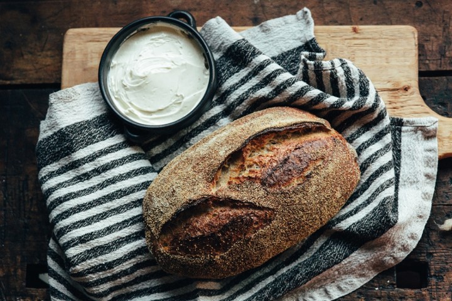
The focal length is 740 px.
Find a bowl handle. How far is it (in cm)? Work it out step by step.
Position in the image: (184, 17)
Opposite edges: (171, 12), (195, 22)
Size in the image = sqrt((195 - 171)^2 + (22 - 12)^2) = 26 px
Actual size: about 3.0 cm
Distance from the camera = focal length * actual size / size in the image = 740 * 3.0 / 26 = 85.4 cm
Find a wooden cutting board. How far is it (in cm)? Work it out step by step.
Position in the image: (338, 41)
Opposite edges: (64, 44), (416, 73)
Size in the image = sqrt((416 - 64)^2 + (73 - 44)^2) = 353 px
Actual size: about 41.8 cm
Distance from the camera = focal length * actual size / size in the image = 740 * 41.8 / 353 = 87.6 cm
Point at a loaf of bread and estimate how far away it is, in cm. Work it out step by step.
Position in the image: (248, 194)
Opposite edges: (149, 246), (344, 141)
Size in the image = sqrt((344 - 149)^2 + (246 - 141)^2) = 221 px
Actual size: about 23.9 cm
Distance from the camera = focal length * actual size / size in the image = 740 * 23.9 / 221 = 80.0 cm
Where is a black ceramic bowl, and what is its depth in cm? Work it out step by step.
Position in the image: (113, 47)
Opposite edges: (141, 141), (172, 12)
Size in the image = sqrt((172 - 141)^2 + (141 - 12)^2) = 133 px
Actual size: about 14.8 cm
Distance from the camera = focal length * actual size / size in the image = 740 * 14.8 / 133 = 82.3 cm
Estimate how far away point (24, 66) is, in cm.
92.1
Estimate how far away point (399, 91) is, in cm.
87.5
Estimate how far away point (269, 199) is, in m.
0.787
